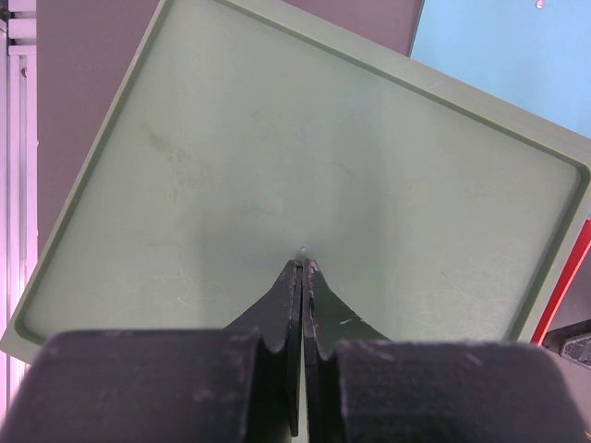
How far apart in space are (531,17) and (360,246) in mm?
353

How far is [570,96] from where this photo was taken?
35.2 centimetres

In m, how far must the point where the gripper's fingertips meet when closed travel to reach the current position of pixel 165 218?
0.060

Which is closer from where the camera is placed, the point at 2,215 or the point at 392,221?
the point at 392,221

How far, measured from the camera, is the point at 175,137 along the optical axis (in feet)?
0.492

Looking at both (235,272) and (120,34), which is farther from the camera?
(120,34)

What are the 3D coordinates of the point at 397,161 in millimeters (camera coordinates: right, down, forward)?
(39, -24, 146)

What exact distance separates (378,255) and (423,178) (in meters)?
0.036

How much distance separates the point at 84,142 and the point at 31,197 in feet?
0.269

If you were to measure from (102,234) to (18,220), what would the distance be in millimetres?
309

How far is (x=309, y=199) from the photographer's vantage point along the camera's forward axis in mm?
148

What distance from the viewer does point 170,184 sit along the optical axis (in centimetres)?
14.9

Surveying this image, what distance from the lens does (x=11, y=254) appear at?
14.76 inches

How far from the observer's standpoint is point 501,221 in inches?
5.65

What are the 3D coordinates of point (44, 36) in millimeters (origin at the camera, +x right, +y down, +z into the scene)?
(-265, -193, 370)

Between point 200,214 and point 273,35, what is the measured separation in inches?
3.24

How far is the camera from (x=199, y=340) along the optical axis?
34 millimetres

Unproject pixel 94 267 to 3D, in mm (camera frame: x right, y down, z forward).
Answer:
(-87, 19, 151)

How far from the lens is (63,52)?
1.214 feet

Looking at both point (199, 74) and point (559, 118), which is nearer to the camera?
point (199, 74)

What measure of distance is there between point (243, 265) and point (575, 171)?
14.4 centimetres

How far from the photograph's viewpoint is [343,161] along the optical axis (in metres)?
0.147

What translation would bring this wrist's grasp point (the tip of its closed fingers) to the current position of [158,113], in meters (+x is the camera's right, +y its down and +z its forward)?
(-0.061, -0.065, 0.001)

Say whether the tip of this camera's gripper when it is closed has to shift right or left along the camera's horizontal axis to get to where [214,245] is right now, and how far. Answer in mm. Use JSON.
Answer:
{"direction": "left", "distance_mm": 36}

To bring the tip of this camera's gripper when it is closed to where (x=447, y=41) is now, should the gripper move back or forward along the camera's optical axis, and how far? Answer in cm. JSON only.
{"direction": "forward", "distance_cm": 20.5}
